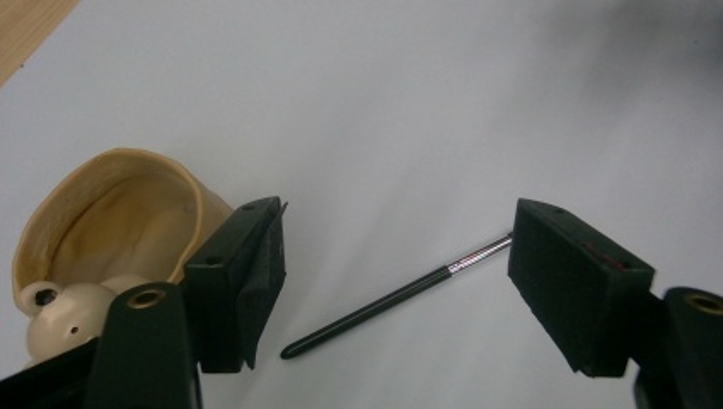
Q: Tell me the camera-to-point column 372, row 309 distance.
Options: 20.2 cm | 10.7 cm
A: 20.2 cm
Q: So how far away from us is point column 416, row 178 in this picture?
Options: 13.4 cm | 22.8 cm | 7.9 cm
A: 22.8 cm
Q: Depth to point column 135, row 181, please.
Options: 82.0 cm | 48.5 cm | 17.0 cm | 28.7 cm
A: 17.0 cm
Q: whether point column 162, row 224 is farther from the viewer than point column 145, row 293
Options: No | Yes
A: Yes
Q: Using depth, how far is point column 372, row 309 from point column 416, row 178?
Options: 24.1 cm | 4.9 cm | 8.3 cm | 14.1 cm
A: 8.3 cm
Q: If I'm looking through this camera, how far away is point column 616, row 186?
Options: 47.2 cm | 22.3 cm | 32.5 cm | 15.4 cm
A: 22.3 cm
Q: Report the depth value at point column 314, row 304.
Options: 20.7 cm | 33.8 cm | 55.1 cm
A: 20.7 cm
